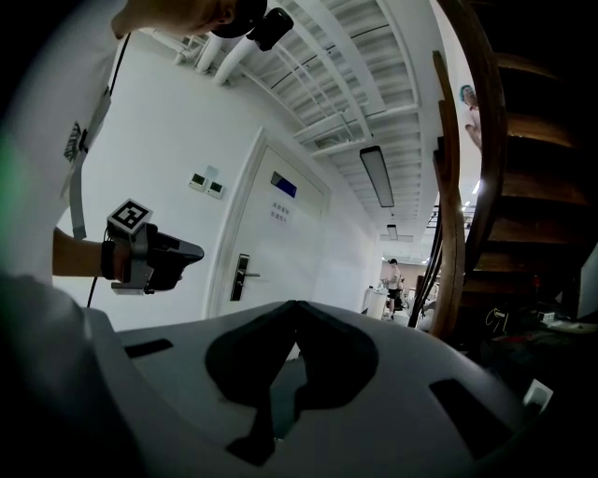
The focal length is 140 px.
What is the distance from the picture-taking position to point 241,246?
2.939ft

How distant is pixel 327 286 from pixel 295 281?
2.148 feet

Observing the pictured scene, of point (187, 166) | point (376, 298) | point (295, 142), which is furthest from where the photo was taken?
point (376, 298)

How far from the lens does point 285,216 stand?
1.178 m

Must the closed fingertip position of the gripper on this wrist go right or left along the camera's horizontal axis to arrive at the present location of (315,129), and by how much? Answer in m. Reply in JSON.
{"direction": "right", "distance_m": 0.139}

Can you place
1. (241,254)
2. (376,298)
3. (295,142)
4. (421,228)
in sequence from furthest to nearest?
(376,298) → (421,228) → (295,142) → (241,254)

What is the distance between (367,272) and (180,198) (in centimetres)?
368.3

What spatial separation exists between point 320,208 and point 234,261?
105.7 centimetres

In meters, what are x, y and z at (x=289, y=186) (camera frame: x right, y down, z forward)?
(-0.099, -0.413, 1.197)

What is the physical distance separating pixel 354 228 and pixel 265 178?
6.154 ft

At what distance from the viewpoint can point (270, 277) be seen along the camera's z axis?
1.077 metres

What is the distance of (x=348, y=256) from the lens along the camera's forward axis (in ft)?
7.360

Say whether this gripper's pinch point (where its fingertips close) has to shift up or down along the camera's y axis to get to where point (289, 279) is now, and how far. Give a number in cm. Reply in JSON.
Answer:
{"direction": "down", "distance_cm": 37.0}

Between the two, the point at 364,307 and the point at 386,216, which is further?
the point at 364,307

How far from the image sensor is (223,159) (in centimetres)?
76.4

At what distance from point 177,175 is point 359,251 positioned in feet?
9.284

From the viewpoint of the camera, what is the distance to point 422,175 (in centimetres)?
140.7

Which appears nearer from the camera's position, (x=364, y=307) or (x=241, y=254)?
(x=241, y=254)

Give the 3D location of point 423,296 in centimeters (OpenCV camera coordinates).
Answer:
(192.8, 99.4, 166.0)

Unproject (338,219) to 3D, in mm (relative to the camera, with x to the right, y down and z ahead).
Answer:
(534, -184, 1911)

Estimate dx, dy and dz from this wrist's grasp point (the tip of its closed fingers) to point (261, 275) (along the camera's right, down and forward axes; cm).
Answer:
(-29.0, 27.2, 90.8)

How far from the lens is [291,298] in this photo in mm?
1256

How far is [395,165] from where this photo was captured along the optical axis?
148.8cm

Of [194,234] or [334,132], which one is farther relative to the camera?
[334,132]

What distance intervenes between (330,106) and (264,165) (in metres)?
0.823

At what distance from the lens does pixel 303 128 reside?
1.299m

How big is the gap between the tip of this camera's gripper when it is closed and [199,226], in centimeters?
81.5
